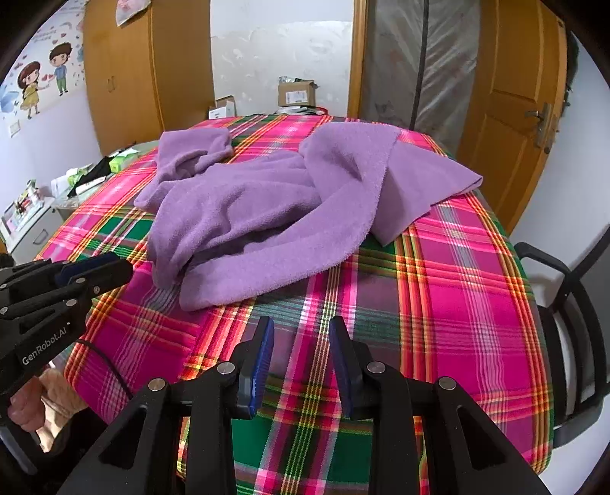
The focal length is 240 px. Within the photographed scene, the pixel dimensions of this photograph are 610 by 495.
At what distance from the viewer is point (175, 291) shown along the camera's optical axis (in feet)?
0.566

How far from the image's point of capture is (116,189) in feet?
1.050

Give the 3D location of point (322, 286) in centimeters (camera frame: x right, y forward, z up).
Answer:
(1.4, 18.2, -1.9)

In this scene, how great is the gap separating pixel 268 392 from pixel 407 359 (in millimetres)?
93

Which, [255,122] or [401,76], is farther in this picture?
[401,76]

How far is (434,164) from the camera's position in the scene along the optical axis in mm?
292

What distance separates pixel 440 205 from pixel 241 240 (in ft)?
0.820

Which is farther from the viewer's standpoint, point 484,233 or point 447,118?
point 447,118

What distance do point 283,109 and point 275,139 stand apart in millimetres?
980

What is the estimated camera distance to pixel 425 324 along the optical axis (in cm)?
15.6

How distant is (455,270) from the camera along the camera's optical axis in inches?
7.53

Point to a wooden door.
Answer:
[522, 95]

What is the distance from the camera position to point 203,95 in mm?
1204

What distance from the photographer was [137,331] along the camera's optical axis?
0.469 ft

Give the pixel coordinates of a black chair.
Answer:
(564,324)

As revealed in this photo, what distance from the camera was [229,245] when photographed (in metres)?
0.188

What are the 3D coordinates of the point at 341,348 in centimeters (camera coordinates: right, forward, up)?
(1.5, 9.0, -3.5)

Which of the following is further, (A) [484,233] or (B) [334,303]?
(A) [484,233]
